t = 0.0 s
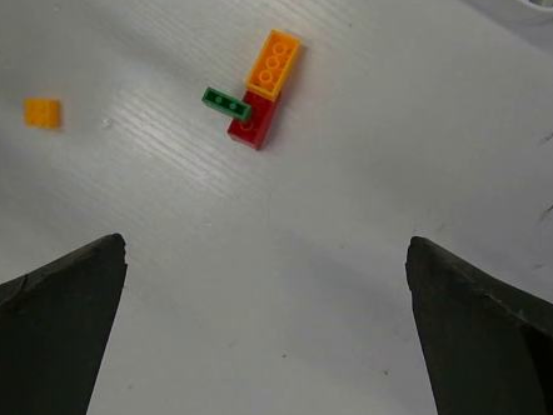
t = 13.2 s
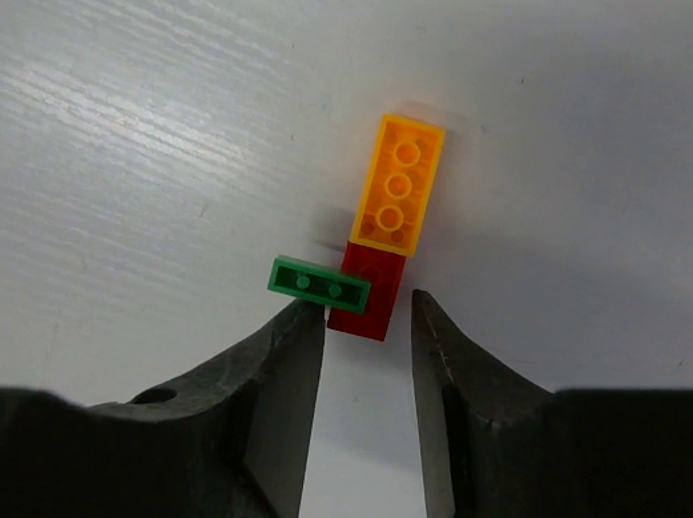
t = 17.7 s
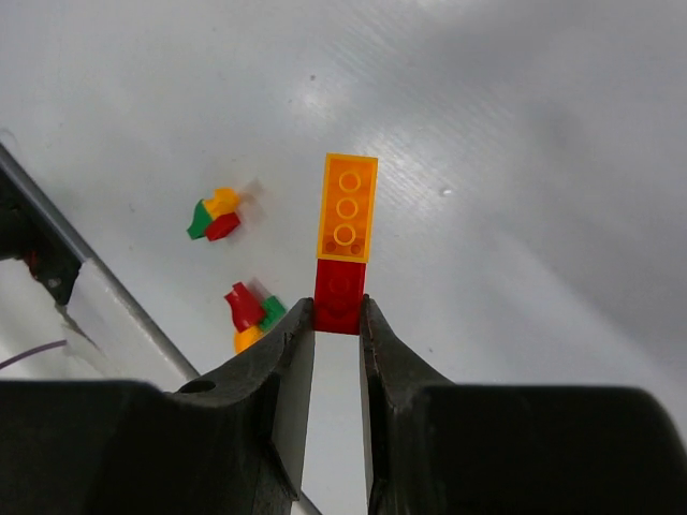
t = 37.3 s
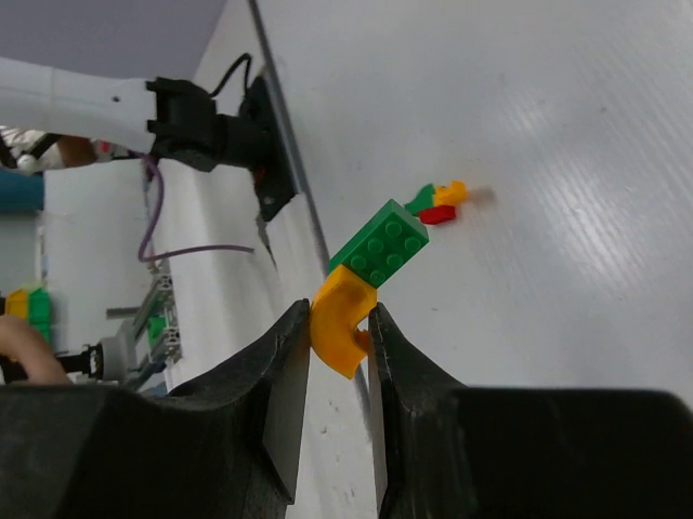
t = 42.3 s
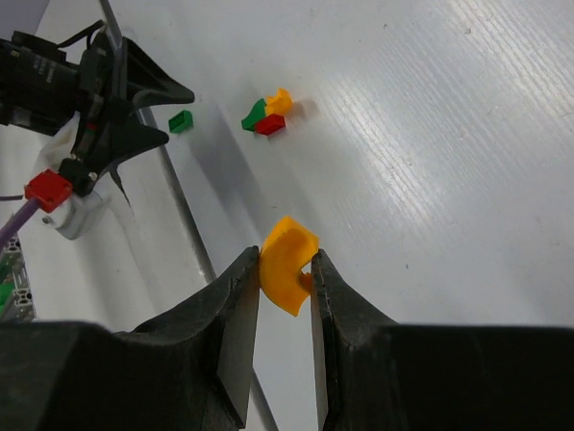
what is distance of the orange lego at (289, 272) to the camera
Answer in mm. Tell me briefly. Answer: Estimated at 140 millimetres.
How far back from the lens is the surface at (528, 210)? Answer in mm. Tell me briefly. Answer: Somewhere near 228 millimetres.
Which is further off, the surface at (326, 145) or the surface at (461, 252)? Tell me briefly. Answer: the surface at (326, 145)
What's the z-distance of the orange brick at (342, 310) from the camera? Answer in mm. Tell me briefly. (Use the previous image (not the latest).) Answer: Depth: 138 millimetres.
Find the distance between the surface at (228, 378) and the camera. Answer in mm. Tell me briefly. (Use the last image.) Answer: About 86 millimetres.
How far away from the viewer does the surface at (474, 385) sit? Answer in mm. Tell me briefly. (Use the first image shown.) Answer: That's 97 millimetres.
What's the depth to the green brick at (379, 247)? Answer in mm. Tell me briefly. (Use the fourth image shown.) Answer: 131 millimetres.
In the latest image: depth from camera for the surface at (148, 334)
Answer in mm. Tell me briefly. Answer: 68 millimetres or so.
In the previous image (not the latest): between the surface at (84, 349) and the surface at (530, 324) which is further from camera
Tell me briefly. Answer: Looks like the surface at (84, 349).
